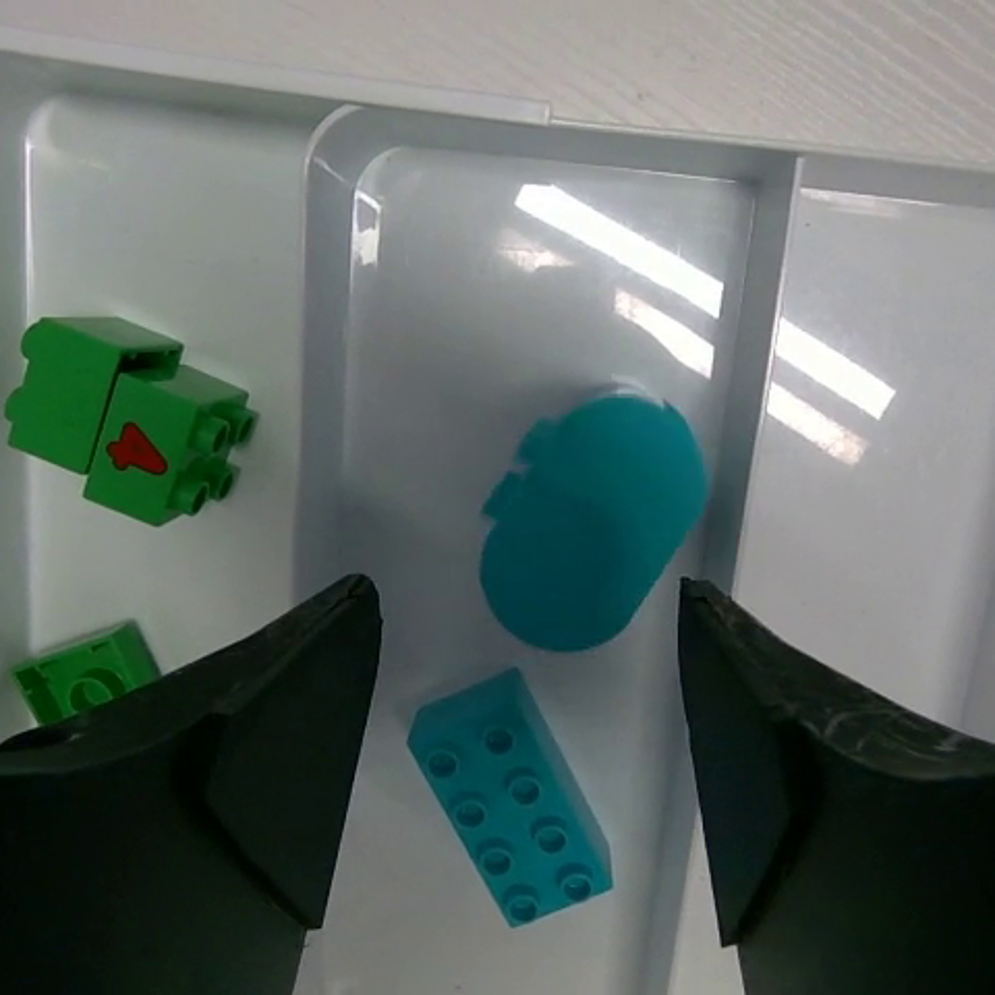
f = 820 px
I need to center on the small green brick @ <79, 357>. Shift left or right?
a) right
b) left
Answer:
b)
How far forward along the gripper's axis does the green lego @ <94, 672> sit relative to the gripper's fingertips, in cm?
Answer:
2.2 centimeters
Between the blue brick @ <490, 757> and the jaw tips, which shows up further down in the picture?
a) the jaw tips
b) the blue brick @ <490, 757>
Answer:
b)
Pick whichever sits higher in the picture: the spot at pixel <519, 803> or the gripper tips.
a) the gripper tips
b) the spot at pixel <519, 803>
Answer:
a)
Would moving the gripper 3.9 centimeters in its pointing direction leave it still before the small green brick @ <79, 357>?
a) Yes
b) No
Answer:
a)
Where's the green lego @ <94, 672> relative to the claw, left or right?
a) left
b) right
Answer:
a)
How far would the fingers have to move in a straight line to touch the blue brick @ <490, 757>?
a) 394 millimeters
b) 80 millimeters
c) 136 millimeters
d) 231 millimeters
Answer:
b)
